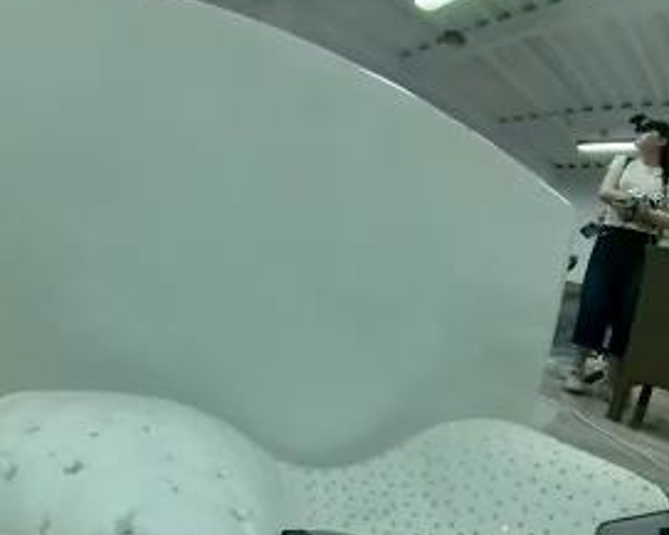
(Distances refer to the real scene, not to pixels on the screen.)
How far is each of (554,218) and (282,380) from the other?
1.801 feet

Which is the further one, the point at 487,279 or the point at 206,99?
the point at 487,279

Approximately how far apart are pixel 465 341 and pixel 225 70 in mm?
417

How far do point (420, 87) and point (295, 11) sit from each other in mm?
1688

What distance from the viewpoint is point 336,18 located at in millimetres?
3520

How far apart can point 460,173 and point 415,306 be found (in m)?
0.165

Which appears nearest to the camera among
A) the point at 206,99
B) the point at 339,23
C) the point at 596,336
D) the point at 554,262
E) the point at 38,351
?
the point at 38,351

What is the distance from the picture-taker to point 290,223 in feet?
1.041

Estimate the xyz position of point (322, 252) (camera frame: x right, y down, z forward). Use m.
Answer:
(-0.011, -0.013, 0.340)

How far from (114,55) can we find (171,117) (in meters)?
0.059

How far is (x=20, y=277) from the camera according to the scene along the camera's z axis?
19.7 centimetres

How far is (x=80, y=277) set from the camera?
22.1 centimetres

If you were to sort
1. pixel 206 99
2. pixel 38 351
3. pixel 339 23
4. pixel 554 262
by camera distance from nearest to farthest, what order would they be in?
pixel 38 351, pixel 206 99, pixel 554 262, pixel 339 23

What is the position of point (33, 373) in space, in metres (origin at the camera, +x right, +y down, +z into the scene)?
(-0.210, 0.066, 0.202)

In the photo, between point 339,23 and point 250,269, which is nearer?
point 250,269

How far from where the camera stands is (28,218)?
19.9 centimetres

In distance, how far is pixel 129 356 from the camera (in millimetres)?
245

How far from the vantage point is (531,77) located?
12.801 ft

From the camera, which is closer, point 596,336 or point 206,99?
point 206,99

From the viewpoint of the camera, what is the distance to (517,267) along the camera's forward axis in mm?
556

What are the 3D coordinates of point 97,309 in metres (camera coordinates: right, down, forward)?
(-0.165, 0.024, 0.229)

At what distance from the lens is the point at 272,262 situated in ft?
1.020

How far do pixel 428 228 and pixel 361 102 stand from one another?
0.149 m
